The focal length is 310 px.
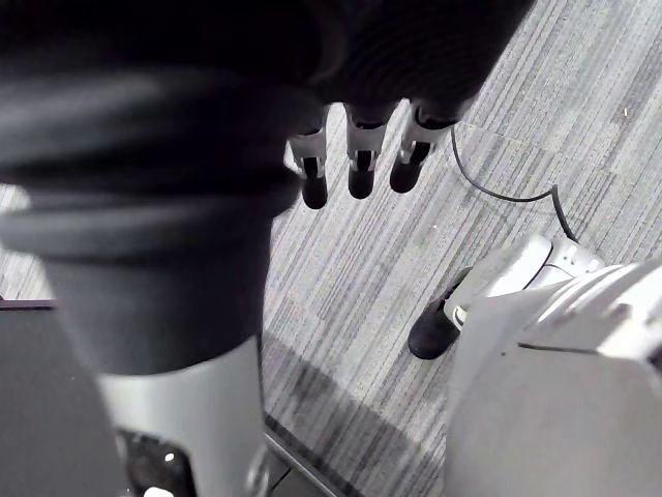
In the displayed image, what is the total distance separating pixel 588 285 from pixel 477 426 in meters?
0.076

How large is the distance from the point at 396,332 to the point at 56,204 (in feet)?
2.103

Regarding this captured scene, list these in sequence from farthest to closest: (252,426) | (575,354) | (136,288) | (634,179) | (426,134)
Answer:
(634,179) > (426,134) > (575,354) > (252,426) > (136,288)

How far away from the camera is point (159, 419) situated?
67 mm

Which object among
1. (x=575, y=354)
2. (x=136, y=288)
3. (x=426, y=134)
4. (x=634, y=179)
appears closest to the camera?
(x=136, y=288)

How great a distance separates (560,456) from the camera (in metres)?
0.080

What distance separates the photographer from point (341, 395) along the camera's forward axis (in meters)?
0.662

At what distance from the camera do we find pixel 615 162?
56.7cm

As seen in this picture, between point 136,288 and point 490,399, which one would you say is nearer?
point 136,288

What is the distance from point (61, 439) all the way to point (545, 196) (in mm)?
795

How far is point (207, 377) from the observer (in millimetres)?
69

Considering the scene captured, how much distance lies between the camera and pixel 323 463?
661 mm

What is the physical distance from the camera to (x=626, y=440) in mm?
67

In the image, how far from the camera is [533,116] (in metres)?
0.612

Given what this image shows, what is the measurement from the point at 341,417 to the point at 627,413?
2.152 feet

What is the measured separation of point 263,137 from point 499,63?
78.7 centimetres

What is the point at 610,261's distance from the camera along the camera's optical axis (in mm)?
558

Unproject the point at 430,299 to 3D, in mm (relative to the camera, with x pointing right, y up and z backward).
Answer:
(219, -79, -630)

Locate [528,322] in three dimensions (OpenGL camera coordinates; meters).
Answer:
(0.103, -0.031, -0.157)

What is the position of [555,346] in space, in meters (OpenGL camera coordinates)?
(0.087, -0.032, -0.116)

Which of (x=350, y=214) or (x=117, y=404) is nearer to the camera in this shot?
(x=117, y=404)

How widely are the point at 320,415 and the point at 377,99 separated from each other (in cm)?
70.6

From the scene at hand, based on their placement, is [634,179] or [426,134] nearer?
[426,134]
